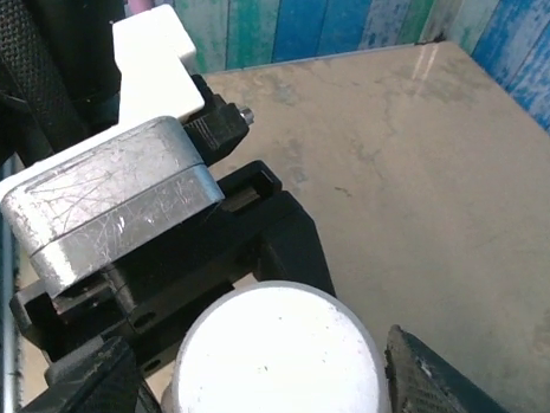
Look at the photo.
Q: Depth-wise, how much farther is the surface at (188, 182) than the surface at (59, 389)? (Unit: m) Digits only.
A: 0.029
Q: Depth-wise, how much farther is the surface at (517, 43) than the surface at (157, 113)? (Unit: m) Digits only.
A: 0.605
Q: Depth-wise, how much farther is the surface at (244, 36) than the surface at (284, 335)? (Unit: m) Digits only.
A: 0.642
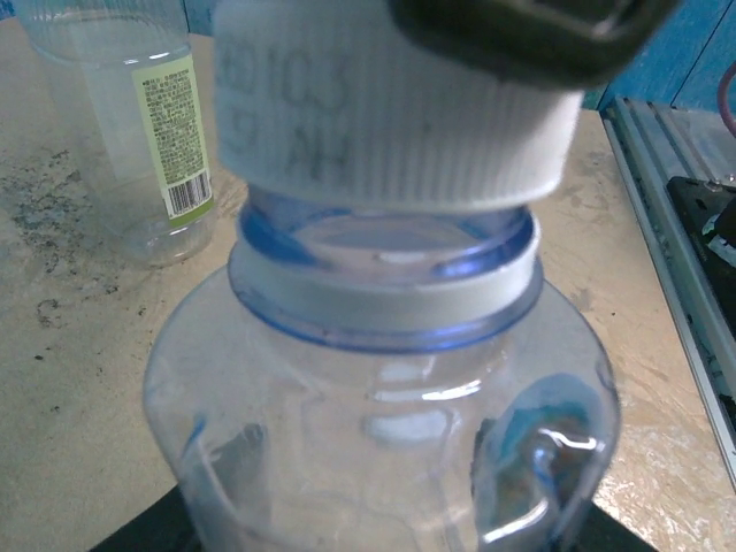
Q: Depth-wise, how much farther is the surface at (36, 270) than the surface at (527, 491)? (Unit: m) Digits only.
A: 0.196
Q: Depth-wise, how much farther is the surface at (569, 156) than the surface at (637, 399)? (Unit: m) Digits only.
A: 0.190
